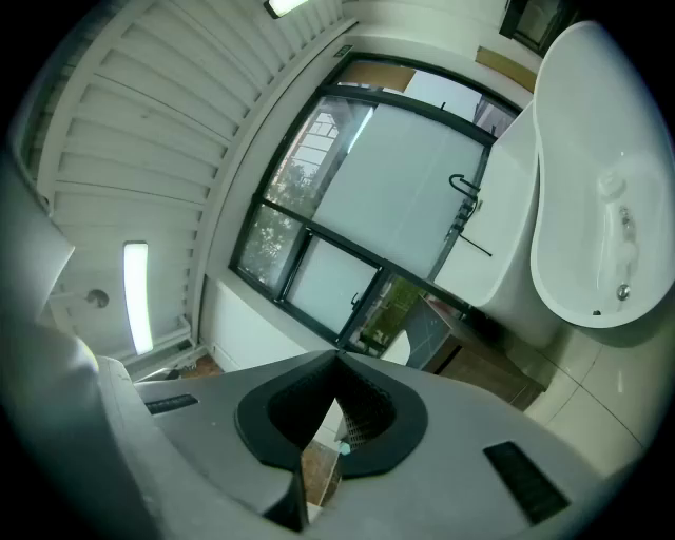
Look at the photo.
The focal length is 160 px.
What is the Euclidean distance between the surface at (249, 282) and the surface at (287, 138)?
around 2.114 m

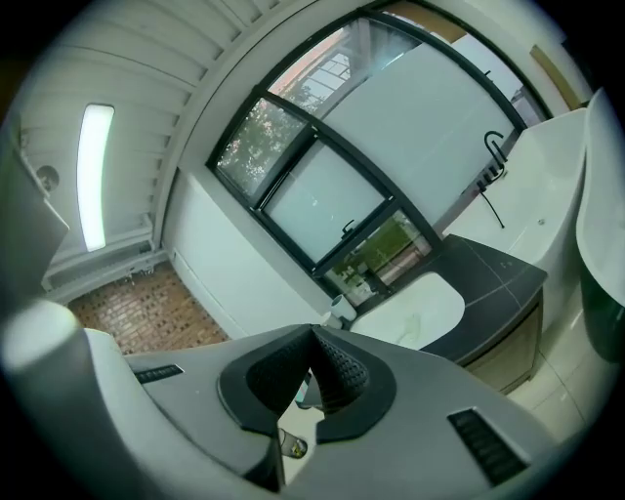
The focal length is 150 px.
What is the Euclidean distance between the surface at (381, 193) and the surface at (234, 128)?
around 1.833 m

